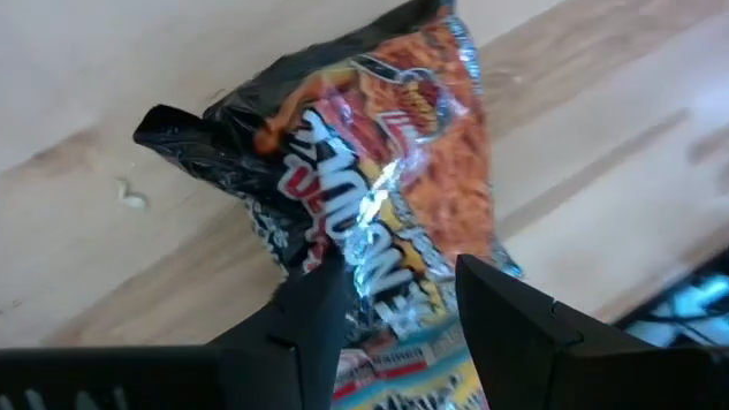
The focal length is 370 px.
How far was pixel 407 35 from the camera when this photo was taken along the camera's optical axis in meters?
0.121

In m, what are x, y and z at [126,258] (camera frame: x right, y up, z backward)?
(-0.095, -0.021, -0.147)

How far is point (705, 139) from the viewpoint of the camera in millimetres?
249

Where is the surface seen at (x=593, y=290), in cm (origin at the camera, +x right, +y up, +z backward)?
(17.1, -6.4, -27.5)

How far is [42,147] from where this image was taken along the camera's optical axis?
12.3 centimetres

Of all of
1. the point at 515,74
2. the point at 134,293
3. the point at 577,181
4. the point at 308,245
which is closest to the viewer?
the point at 308,245

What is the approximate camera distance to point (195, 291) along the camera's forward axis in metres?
0.164

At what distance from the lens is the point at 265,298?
7.02 inches

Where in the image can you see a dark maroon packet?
(374, 169)

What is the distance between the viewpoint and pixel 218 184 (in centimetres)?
10.2

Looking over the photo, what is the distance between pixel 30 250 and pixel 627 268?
1.159 feet

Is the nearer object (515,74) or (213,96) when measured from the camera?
(213,96)

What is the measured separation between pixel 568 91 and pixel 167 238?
0.203m

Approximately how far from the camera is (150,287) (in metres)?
0.156

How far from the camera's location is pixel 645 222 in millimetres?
264

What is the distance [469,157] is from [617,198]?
0.172 m

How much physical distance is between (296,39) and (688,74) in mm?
231

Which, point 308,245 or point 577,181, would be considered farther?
point 577,181
